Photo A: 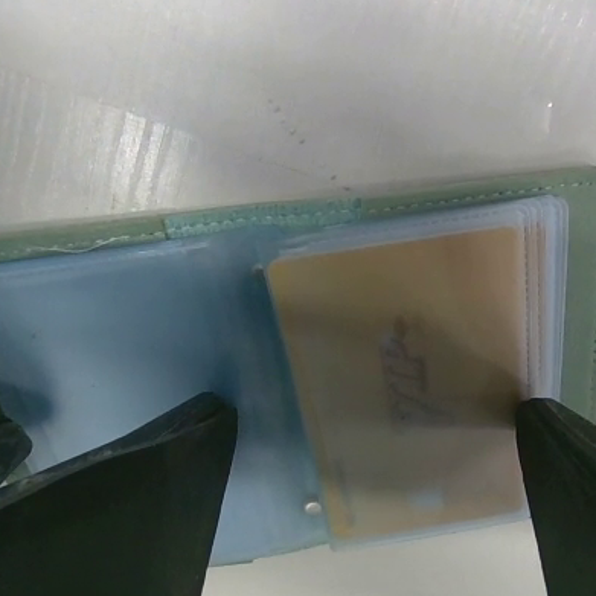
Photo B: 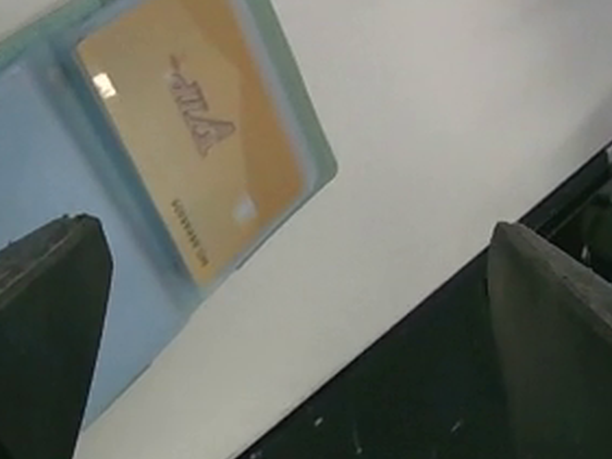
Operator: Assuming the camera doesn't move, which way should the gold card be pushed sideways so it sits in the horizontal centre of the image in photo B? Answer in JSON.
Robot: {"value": "right"}
